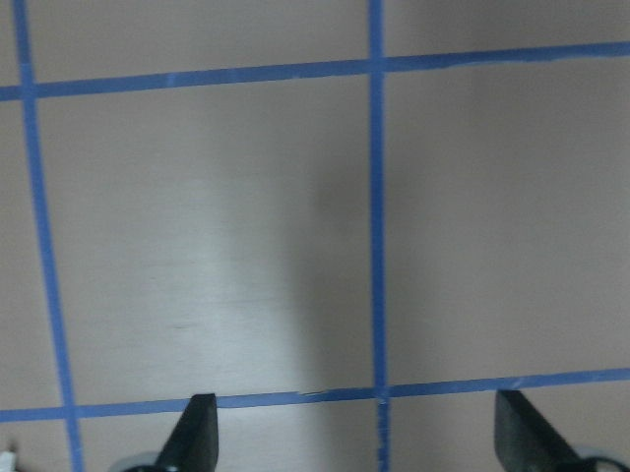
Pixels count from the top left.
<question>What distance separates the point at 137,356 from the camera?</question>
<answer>I'd estimate 345 millimetres.</answer>
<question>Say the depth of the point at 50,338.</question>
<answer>Around 343 millimetres.</answer>
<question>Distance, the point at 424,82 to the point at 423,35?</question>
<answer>Close to 30 millimetres.</answer>
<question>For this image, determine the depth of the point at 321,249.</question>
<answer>About 333 millimetres from the camera.</answer>
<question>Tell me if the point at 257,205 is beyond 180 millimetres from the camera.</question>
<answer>Yes</answer>
